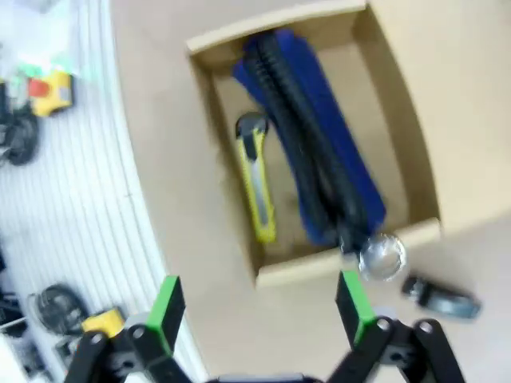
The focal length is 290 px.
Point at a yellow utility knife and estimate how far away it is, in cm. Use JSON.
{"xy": [258, 187], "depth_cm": 32.6}
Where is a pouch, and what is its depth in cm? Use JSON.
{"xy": [315, 144], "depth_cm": 21.8}
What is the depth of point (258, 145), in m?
0.318
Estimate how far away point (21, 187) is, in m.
0.540
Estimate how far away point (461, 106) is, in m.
0.214
